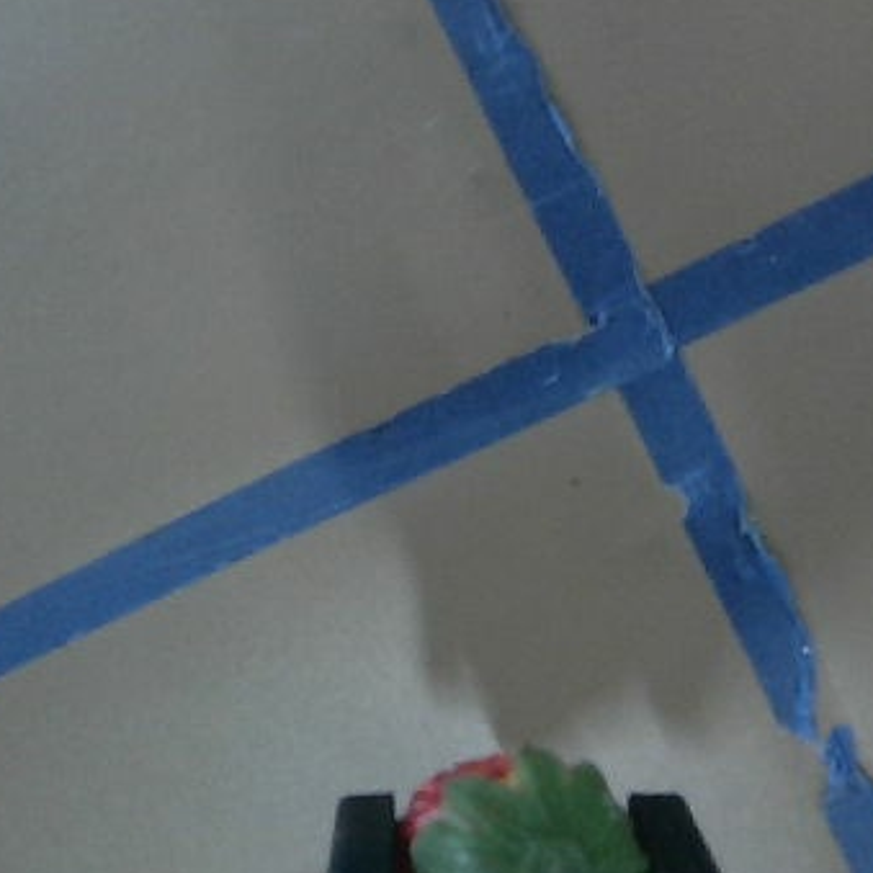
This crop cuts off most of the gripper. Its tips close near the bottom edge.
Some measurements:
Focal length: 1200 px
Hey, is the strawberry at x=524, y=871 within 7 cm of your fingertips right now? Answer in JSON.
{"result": true}
